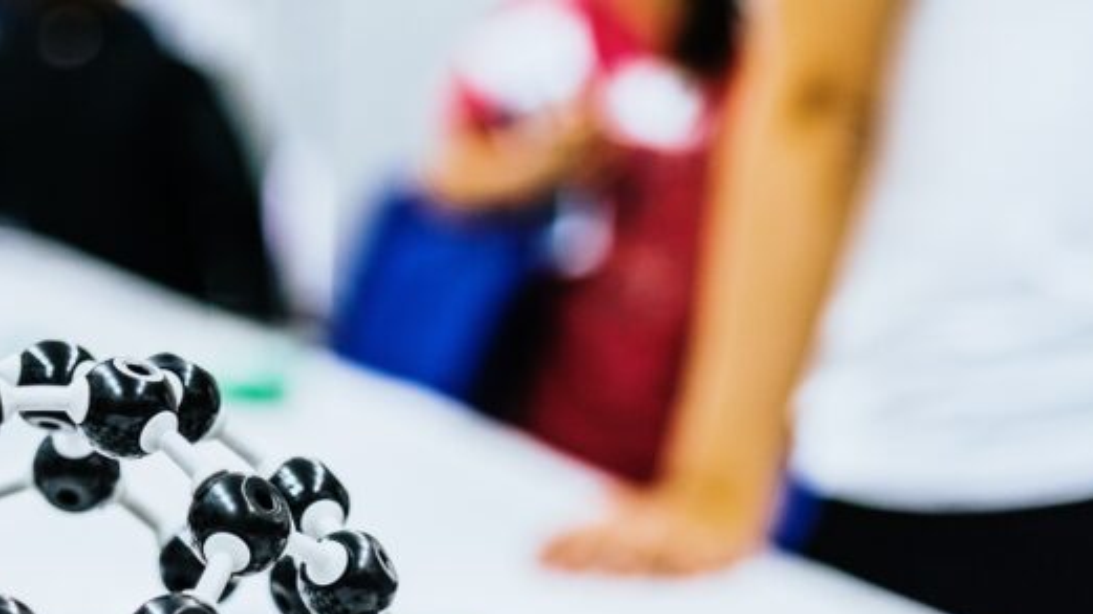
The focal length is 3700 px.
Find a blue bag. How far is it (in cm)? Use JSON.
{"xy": [437, 290], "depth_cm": 320.3}
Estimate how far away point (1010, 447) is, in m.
1.753
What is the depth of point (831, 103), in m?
1.781
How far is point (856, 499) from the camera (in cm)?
181.9
